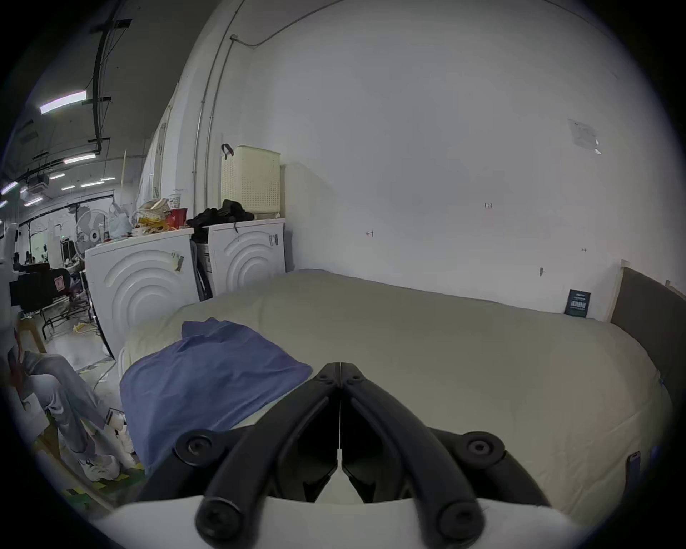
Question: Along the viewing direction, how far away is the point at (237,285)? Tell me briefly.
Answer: The depth is 42.7 in.

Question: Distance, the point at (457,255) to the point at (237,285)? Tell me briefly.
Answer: The distance is about 48.1 in.

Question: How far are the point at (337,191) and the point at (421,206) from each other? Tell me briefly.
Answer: About 20.9 in apart.

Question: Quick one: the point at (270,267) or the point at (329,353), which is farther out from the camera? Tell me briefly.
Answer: The point at (270,267) is more distant.

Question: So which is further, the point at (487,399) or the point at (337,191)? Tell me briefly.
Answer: The point at (337,191), it's more distant.

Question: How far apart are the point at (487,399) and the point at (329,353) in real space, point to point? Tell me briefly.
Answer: Just about 15.9 in.

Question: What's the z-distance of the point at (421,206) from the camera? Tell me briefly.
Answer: Its depth is about 38.4 in.

